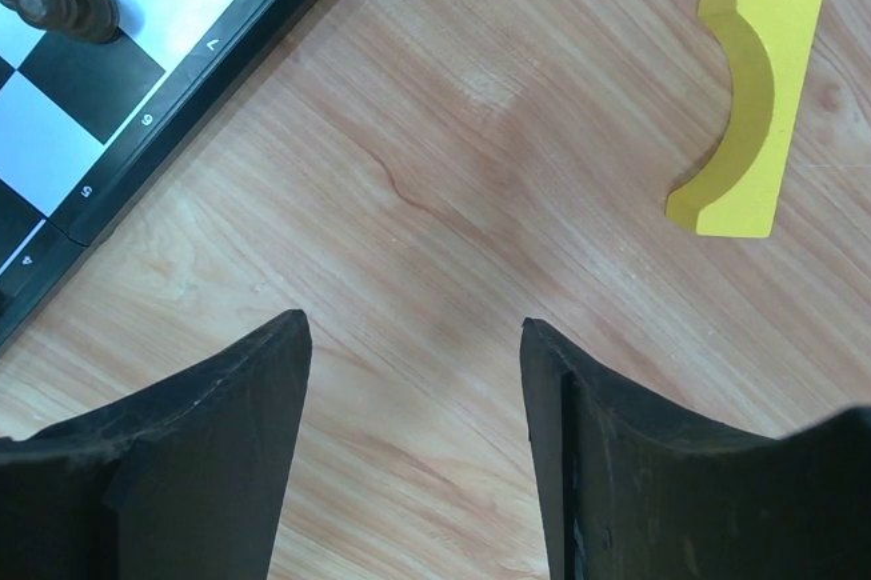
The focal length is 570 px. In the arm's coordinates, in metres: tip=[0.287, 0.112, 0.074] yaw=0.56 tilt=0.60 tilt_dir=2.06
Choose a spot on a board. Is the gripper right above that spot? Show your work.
Board: at (35, 123)
Going straight down, the gripper lands at: (412, 259)
Offset right in the image ≈ -0.115 m
Offset up in the image ≈ 0.051 m
Image right, in the arm's axes = (cos(yaw), sin(yaw)) = (cos(0.56), sin(0.56)) = (0.847, 0.531)
Image up, in the arm's axes = (-sin(yaw), cos(yaw)) = (-0.531, 0.847)
Move = offset right × image right + offset up × image up = -0.115 × (0.847, 0.531) + 0.051 × (-0.531, 0.847) = (-0.124, -0.018) m
Target = tip + move = (0.287, 0.112) + (-0.124, -0.018) = (0.163, 0.094) m
Length of the move = √((-0.124)² + (-0.018)²) = 0.125 m
Lined up (within 0.02 m)? 0.125 ≥ 0.02, so no
